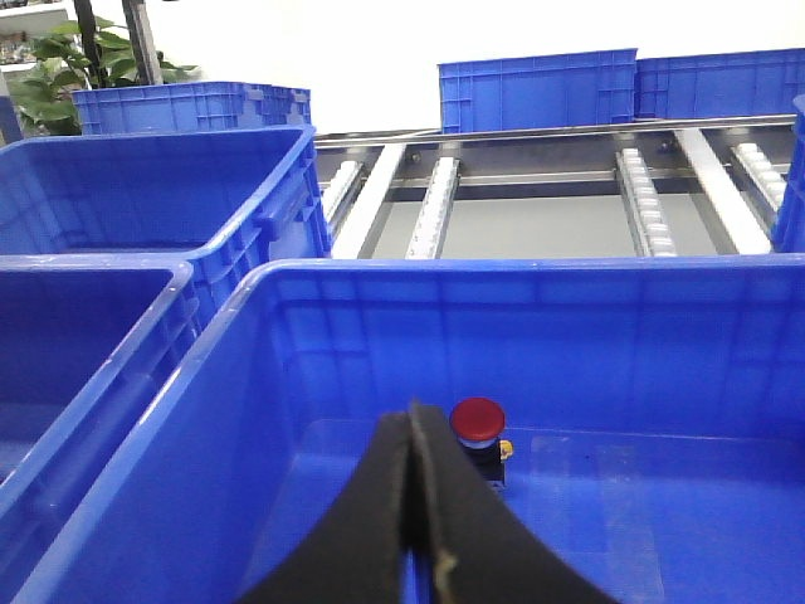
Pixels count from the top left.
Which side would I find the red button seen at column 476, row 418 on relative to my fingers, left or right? right
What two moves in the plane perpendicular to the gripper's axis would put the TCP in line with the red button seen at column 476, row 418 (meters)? 0.049 right, then 0.167 down
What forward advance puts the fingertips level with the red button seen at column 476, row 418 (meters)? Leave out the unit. 0.277
